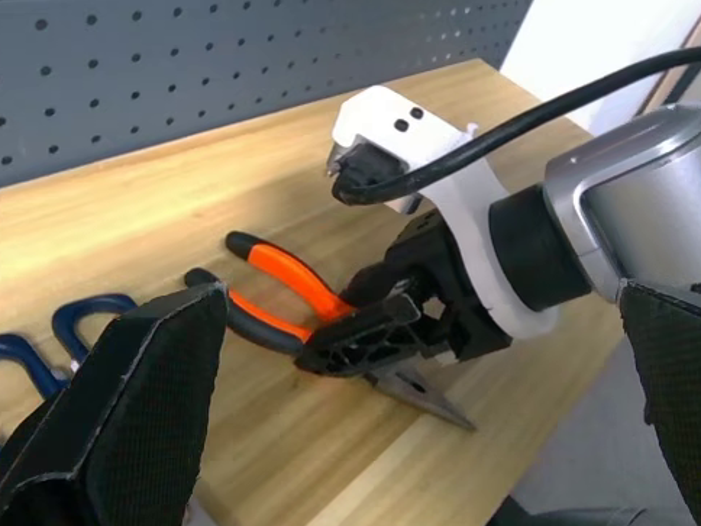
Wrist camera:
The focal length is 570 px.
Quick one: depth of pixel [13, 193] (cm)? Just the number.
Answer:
32
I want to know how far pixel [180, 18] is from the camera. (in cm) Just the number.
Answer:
35
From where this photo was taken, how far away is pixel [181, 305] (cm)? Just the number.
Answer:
9
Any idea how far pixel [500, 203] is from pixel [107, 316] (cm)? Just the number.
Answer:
20
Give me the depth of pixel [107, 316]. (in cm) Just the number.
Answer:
29
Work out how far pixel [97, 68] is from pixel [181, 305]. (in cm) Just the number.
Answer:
30
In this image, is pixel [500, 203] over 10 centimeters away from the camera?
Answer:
Yep.
